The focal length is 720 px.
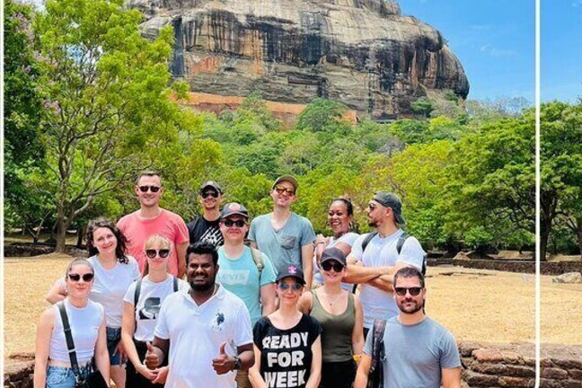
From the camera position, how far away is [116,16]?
1698 cm

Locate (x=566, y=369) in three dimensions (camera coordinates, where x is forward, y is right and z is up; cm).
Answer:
(551, 208, -132)

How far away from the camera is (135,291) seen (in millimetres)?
3694

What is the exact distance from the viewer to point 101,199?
2059 cm

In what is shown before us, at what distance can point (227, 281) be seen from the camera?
385 cm

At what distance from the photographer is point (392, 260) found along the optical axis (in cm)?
389

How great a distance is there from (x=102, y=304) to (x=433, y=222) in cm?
2418

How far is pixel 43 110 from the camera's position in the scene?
654 inches

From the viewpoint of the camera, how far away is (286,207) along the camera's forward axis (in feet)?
14.1

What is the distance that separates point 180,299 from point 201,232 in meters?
1.17

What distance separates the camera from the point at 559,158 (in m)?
22.5

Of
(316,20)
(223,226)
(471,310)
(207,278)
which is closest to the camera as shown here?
(207,278)

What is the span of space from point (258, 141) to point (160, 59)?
788cm

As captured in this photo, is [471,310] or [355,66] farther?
[355,66]

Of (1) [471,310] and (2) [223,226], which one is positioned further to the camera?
(1) [471,310]

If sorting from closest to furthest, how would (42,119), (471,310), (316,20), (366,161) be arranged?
1. (471,310)
2. (42,119)
3. (316,20)
4. (366,161)

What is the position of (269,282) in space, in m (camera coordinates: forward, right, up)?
(3.89, -0.11, -0.48)

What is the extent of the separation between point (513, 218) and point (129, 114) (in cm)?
1393

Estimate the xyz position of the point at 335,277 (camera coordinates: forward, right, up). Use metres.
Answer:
(3.58, 0.22, -0.42)

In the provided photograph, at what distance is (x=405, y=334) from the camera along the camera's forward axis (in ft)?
10.6

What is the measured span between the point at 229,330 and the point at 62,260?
10860 mm

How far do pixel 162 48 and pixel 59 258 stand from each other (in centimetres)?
684

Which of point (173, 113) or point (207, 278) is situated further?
point (173, 113)
